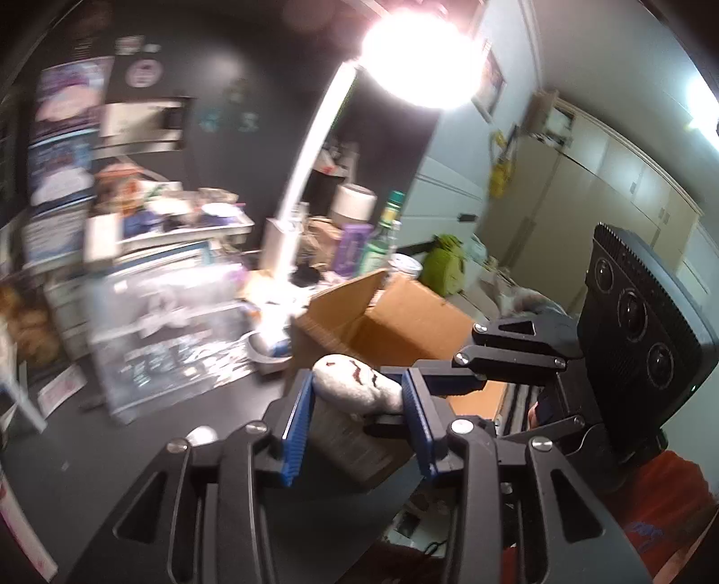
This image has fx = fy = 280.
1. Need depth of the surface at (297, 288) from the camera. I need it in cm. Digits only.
52.5
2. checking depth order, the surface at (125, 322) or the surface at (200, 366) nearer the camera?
surface at (125, 322)
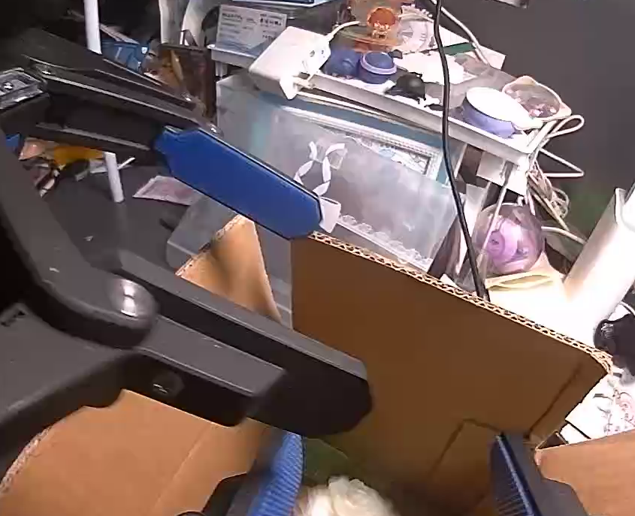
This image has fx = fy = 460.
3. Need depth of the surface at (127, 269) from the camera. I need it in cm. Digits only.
6.8
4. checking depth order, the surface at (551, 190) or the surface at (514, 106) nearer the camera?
surface at (514, 106)
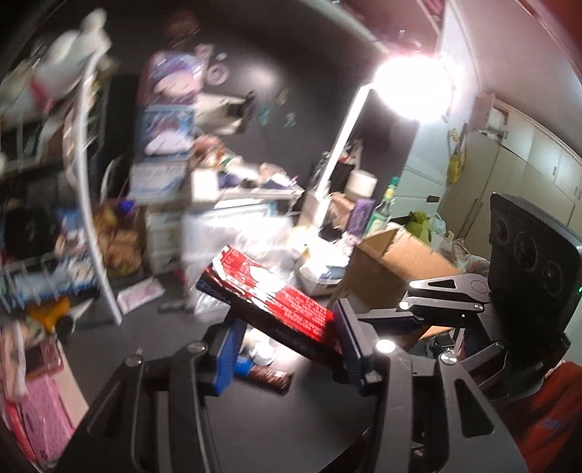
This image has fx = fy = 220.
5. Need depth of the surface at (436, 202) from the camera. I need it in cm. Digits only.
163.8
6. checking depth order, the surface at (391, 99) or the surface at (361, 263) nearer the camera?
surface at (361, 263)
